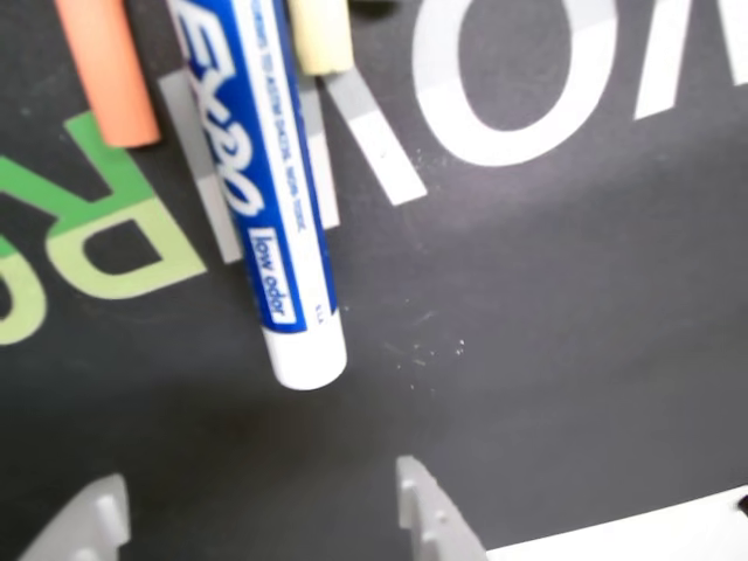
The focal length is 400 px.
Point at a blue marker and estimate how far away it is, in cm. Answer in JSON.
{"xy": [231, 40], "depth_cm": 5.8}
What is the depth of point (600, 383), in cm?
13.0
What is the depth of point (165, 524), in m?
0.160
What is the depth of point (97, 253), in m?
0.094
